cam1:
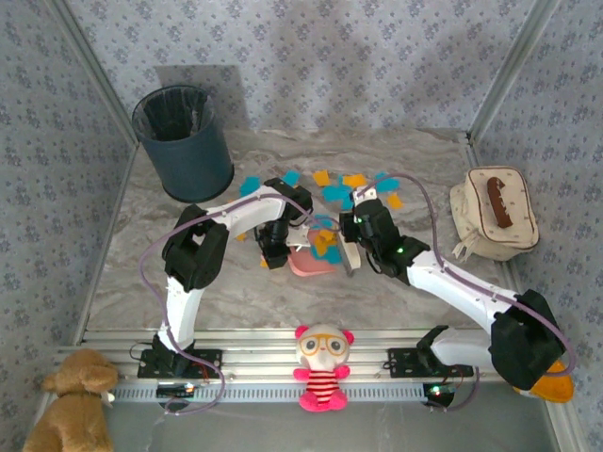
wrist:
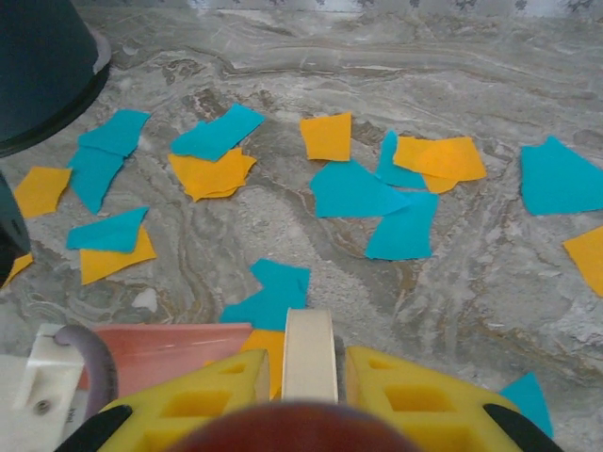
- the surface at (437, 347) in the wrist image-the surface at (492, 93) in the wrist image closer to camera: The surface at (437, 347) in the wrist image.
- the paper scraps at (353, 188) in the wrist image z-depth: 317 millimeters.
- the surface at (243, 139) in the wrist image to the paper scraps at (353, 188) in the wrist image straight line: 125 millimeters.
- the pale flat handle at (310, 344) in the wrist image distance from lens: 100 millimeters.
